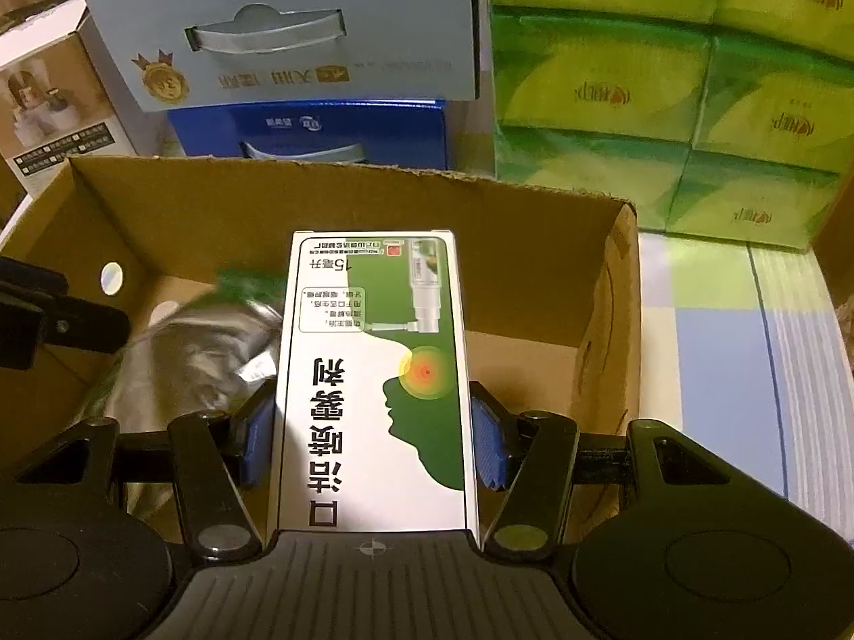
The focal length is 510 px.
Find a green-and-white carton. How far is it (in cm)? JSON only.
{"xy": [374, 378], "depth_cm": 12.8}
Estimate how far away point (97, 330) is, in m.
0.172
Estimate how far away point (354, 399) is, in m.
0.125
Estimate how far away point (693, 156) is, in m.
0.271
